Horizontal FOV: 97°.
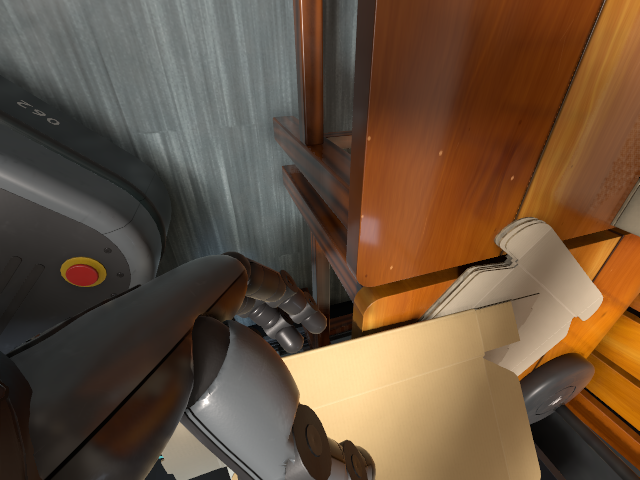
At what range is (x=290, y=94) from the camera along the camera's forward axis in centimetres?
56.2

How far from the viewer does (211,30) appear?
0.47 metres

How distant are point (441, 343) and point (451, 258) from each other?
0.09 m

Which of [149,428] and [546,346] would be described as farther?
[546,346]

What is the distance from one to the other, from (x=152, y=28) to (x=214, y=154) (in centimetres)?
21.2

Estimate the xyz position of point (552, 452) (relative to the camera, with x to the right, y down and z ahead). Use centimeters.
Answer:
(64.6, 59.0, 78.6)

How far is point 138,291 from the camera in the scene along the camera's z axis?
81 mm

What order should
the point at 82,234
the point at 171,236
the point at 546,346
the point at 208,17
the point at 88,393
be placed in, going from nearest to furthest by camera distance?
the point at 88,393, the point at 82,234, the point at 546,346, the point at 208,17, the point at 171,236

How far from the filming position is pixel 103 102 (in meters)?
0.48

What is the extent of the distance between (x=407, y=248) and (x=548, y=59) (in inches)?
5.93

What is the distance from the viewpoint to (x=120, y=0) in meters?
0.42

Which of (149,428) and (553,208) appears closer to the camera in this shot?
(149,428)

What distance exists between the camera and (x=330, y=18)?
518mm

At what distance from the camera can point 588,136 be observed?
227 millimetres

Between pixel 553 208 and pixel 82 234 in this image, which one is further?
pixel 82 234

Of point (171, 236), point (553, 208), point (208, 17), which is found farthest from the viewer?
point (171, 236)

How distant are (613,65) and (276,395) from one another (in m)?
0.30

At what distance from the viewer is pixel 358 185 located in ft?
0.63

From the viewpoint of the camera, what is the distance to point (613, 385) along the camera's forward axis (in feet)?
1.67

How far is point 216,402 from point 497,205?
24.9 cm

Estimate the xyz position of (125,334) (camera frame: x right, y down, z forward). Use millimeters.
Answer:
(-42, 21, 61)

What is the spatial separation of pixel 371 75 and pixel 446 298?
0.21 metres

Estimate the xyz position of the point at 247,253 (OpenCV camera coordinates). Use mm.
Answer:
(-185, 34, 720)
